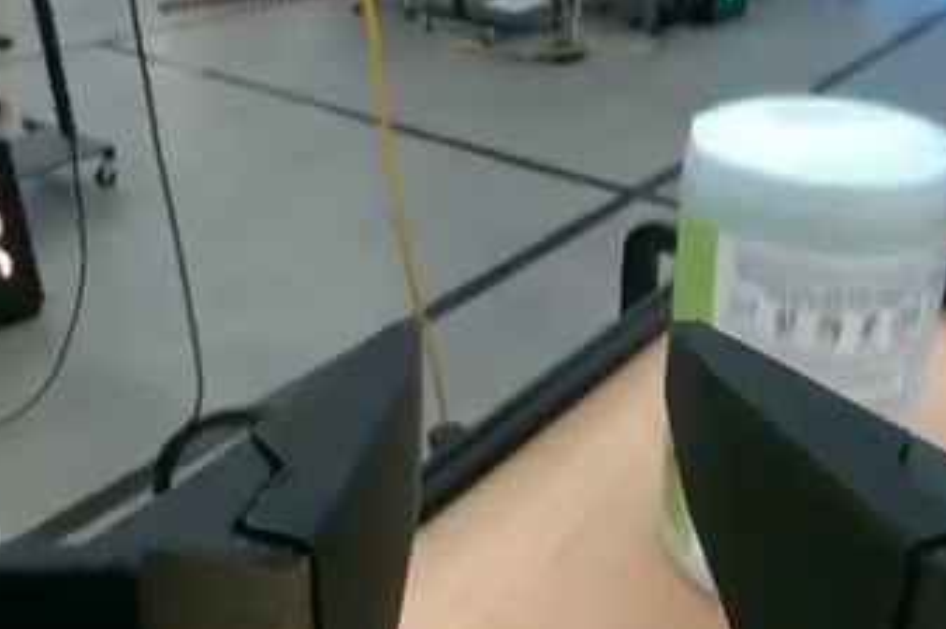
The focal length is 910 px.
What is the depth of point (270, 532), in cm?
6.0
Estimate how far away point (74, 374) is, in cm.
205.8
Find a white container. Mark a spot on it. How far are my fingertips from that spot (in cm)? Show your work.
Where the fingertips would meet: pixel (540, 353), depth ≈ 11.0 cm
White container: pixel (807, 313), depth ≈ 34.1 cm
Forward = object depth − fingertip depth = 34.1 − 11.0 = 23.1 cm
Right of the fingertips ≈ 12.2 cm
Down from the fingertips ≈ 2.5 cm
Distance = √(forward² + right² + down²) = √(23.1² + 12.2² + 2.5²) = 26.2 cm
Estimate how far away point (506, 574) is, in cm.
43.3
